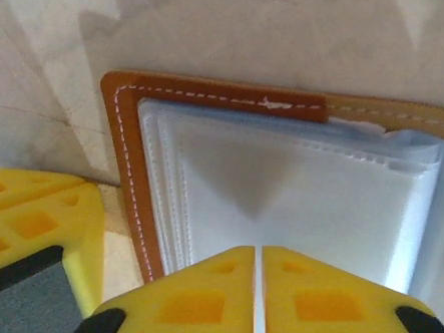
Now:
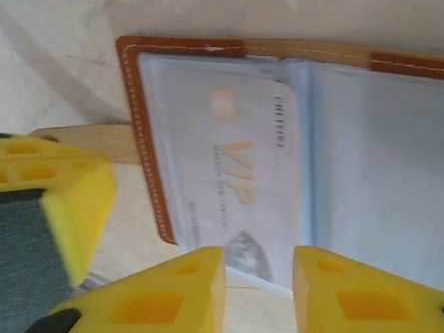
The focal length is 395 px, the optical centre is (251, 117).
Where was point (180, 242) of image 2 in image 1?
hidden
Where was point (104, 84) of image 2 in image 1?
[71, 149]
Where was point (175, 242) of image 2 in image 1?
hidden
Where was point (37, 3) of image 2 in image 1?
out of view
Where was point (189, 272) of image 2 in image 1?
on the gripper
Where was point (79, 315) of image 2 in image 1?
on the gripper
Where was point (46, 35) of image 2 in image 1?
out of view
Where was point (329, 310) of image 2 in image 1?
on the gripper
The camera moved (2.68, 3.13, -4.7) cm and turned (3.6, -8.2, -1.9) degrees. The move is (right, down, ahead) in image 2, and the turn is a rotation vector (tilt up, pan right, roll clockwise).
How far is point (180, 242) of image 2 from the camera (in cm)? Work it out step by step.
Same point in image 1: hidden, so can't triangulate
Depth by eye ≈ 18.6 cm
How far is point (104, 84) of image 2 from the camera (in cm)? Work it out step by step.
Same point in image 1: (71, 149)
Lens distortion: small
Corrected for the turn = (71, 149) rotated by (-3.6, 8.2, 1.9) degrees = (133, 167)
Shift in y = 167 − 84 = 83 px
Pixels from centre = 167 − 117 = 50 px
Depth = (focal length × move down − pixels from centre × move ahead) / shift = (395 × 3.13 − 50 × (-4.7)) / 83 = (1236.35 − (-235)) / 83 = 1471.35 / 83 = 17.7 cm
